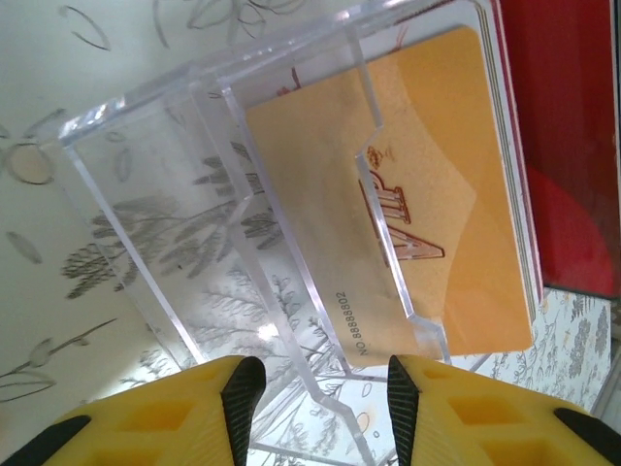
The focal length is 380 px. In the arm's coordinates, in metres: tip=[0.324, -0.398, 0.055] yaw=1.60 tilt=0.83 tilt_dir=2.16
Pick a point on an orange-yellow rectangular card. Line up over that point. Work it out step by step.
Orange-yellow rectangular card: at (437, 194)
Where the gripper would land: (243, 338)
Gap right in the image ≈ 0.022 m
Gap up in the image ≈ 0.043 m
Image right, in the arm's axes = (cos(yaw), sin(yaw)) = (cos(1.60), sin(1.60)) = (-0.029, 1.000)
Image up, in the arm's axes = (-sin(yaw), cos(yaw)) = (-1.000, -0.029)
Move = gap right × image right + gap up × image up = 0.022 × (-0.029, 1.000) + 0.043 × (-1.000, -0.029) = (-0.044, 0.021) m
New position = tip + move = (0.324, -0.398) + (-0.044, 0.021) = (0.280, -0.377) m
Distance to move = √((-0.044)² + 0.021²) = 0.049 m
Lined up to begin with (within 0.02 m)? 0.049 ≥ 0.02, so no
